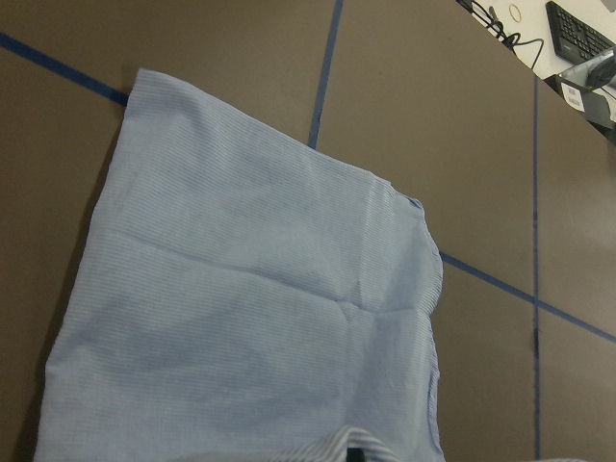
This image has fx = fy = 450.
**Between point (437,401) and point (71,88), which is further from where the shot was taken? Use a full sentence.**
In this photo, of point (71,88) and point (437,401), the more distant one is point (437,401).

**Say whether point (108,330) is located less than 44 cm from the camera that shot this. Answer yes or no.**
yes

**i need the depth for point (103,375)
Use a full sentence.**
The distance from the camera to point (103,375) is 29.5 cm.

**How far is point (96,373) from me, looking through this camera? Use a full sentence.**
In camera coordinates, point (96,373) has a depth of 29.2 cm.

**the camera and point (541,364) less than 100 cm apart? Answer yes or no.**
yes

